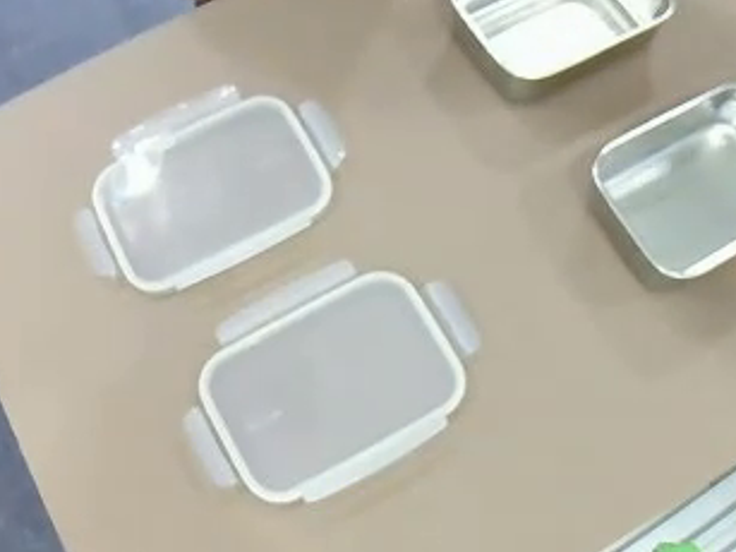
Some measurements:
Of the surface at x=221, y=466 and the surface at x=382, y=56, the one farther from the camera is the surface at x=382, y=56.
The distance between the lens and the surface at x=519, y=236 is 0.706 m.
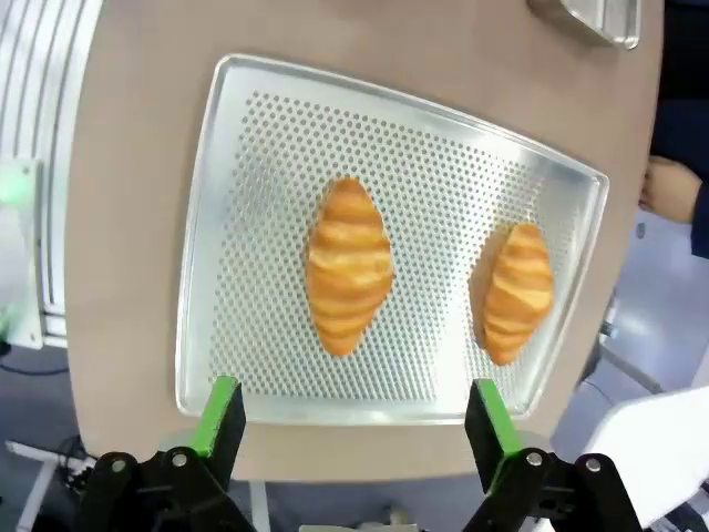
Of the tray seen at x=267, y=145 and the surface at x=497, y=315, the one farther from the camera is the surface at x=497, y=315.
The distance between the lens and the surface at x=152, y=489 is 0.080 m.
